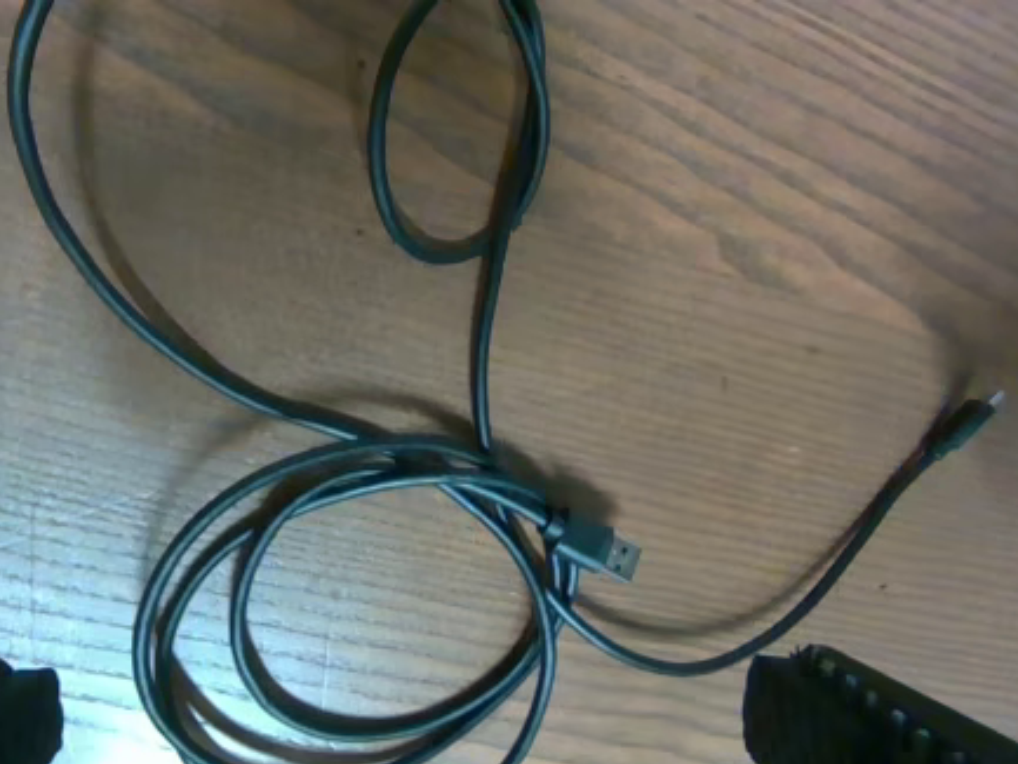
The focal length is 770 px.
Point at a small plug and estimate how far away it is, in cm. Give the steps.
Location: (962, 424)
Opposite edges: (931, 454), (984, 401)
Size in the image = √((984 - 931)² + (454 - 401)²) = 75 px
Physical size ≈ 3.0 cm
Distance from the camera = focal length · physical size / size in the image = 770 · 3.0 / 75 = 30.8 cm
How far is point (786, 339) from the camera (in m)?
0.265
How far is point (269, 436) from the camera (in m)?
0.219
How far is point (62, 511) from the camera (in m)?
0.206
